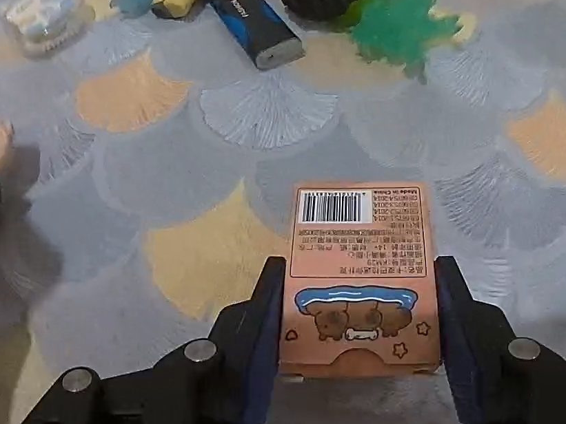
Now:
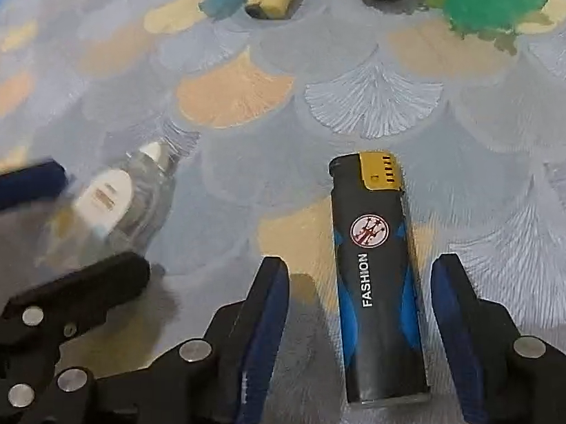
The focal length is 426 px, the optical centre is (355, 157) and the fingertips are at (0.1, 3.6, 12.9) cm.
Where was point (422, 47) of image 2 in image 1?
[323, 58]
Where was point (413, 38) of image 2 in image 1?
[315, 49]
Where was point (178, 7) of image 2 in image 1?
[87, 2]
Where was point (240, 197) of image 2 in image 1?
[130, 205]
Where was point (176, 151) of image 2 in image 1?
[70, 153]
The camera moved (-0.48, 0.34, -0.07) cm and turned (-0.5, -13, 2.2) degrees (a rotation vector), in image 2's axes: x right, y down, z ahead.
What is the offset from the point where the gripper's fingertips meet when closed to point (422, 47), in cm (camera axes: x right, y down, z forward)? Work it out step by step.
In image 1: (323, 58)
Lens distortion: small
Corrected for the turn = (323, 58) rotated by (0.5, 13, -2.2) degrees = (416, 53)
Disparity in x = 416 - 422 = -6 px, too small to triangulate
Depth ≈ 18.5 cm
Right of the camera ≈ 3.0 cm
Down from the camera ≈ -4.9 cm
Offset = (right, down, depth) - fingertips = (3.0, -4.9, 18.5) - (0.1, 3.6, 12.9) = (2.9, -8.5, 5.6) cm
Between the fingers? no
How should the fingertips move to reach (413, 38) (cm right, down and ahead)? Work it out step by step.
In image 1: (315, 49)
Lens distortion: small
Corrected for the turn = (315, 49) rotated by (0.5, 13, -2.2) degrees = (408, 44)
Disparity in y = 44 - 38 = 6 px, too small to triangulate
Depth ≈ 18.9 cm
Right of the camera ≈ 2.7 cm
Down from the camera ≈ -5.4 cm
Offset = (right, down, depth) - fingertips = (2.7, -5.4, 18.9) - (0.1, 3.6, 12.9) = (2.6, -9.0, 6.0) cm
Between the fingers? no
